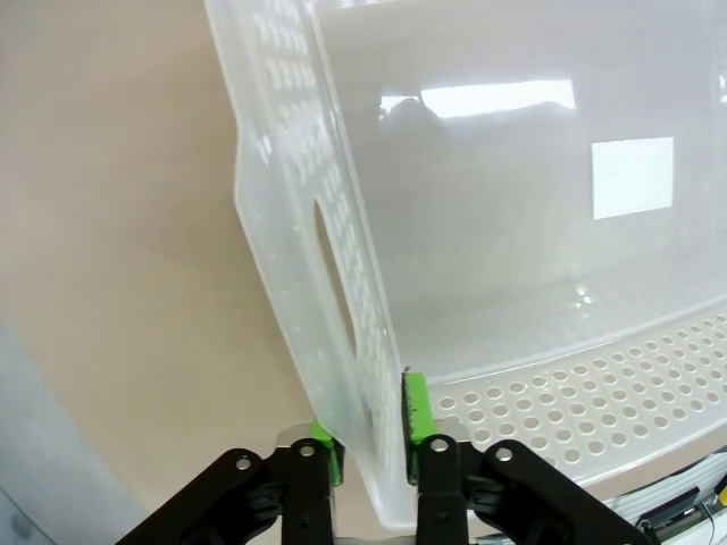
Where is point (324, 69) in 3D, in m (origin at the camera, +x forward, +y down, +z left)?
(0.140, -0.078, 0.014)

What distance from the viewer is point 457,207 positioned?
0.16m

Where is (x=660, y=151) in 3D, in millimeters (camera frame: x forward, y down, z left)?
(150, -59, -139)

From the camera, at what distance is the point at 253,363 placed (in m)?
0.20

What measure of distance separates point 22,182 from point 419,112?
0.20 m

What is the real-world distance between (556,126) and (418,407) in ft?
0.40

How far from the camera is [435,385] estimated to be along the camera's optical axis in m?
0.20

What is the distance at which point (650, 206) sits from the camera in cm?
16.2

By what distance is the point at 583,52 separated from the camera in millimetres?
134

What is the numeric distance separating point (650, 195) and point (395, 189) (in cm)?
12.4

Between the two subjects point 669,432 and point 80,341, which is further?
point 80,341

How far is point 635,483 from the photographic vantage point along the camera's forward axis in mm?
264

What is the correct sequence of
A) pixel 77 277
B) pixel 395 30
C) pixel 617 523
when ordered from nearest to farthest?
1. pixel 617 523
2. pixel 395 30
3. pixel 77 277

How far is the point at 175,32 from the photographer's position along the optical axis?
131mm

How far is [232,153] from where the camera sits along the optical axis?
15.4 cm

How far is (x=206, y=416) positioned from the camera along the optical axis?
21.7 cm

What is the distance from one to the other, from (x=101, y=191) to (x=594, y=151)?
0.22 m

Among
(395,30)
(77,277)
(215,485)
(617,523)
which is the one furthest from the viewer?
(77,277)

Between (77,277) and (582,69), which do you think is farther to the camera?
(77,277)

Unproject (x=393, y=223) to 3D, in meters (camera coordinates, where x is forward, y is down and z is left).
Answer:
(0.168, -0.023, -0.013)

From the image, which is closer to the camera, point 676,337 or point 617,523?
point 617,523

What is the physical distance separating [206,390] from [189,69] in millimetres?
161

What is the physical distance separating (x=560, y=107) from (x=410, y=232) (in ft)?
0.27
